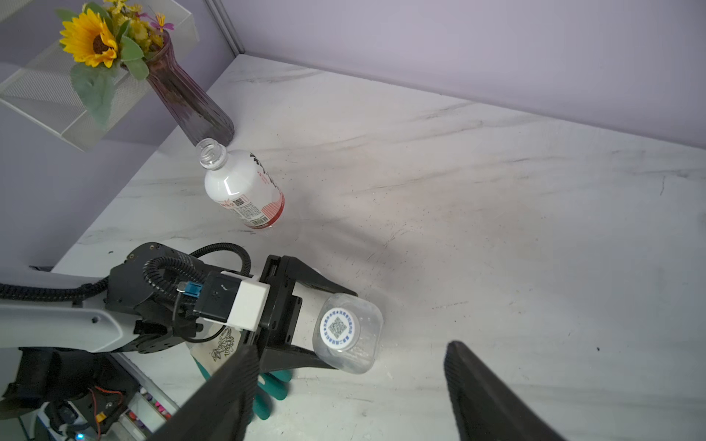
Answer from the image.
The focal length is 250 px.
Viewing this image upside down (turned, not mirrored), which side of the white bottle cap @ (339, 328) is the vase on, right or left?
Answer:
right
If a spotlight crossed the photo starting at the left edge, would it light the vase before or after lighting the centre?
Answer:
before
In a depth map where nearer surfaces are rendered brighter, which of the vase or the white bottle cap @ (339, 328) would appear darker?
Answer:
the vase
